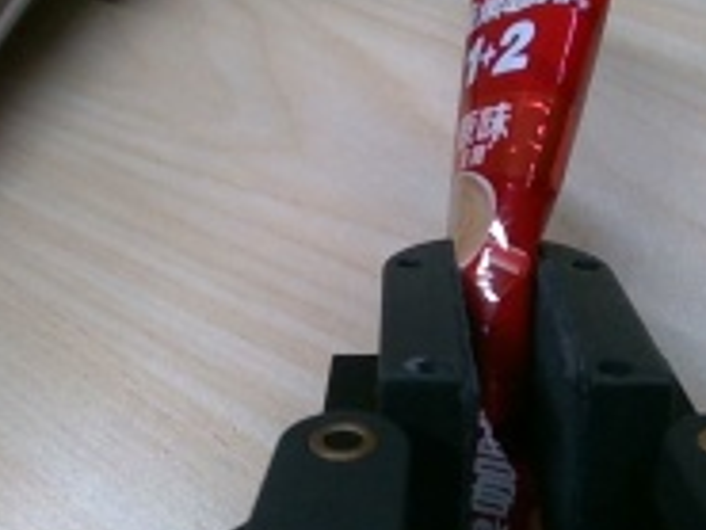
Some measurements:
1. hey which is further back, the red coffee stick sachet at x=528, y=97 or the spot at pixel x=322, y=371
spot at pixel x=322, y=371
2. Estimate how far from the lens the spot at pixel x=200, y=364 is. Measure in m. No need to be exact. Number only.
0.14
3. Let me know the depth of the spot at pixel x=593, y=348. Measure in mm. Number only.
75
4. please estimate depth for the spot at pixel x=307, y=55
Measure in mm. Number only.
161
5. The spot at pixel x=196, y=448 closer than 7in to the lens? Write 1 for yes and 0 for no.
1
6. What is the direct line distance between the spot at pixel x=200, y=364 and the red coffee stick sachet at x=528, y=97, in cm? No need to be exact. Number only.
7
